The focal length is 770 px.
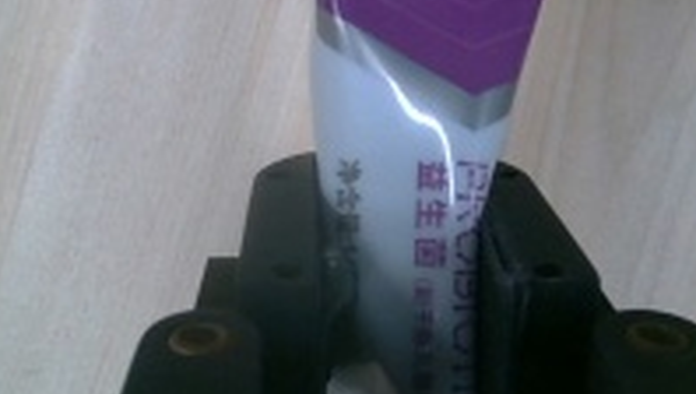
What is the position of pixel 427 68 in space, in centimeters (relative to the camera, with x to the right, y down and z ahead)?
(0.8, -1.3, 7.5)

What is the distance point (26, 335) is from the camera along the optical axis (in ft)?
0.507

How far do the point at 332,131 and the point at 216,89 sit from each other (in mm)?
85

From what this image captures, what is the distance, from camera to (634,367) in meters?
0.067

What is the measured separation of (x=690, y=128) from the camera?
0.548 feet

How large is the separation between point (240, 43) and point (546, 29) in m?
0.066

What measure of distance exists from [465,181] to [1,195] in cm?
11.3

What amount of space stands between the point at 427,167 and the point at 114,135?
3.84 inches

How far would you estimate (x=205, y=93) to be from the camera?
0.519 feet

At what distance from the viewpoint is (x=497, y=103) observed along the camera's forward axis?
77 mm

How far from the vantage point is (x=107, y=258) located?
15.6 centimetres

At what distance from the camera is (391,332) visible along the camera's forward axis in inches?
3.31

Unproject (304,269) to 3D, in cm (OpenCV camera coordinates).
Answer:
(-0.4, 0.7, 7.5)

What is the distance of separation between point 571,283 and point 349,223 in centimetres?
2.3

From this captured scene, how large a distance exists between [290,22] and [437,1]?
0.090 metres

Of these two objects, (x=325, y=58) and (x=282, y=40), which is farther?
(x=282, y=40)

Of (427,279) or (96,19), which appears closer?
(427,279)

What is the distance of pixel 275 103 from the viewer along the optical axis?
0.160m

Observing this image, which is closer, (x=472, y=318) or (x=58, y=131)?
(x=472, y=318)

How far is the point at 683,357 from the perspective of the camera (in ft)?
0.225

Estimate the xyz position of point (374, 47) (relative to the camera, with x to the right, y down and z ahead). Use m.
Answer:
(0.003, -0.015, 0.075)
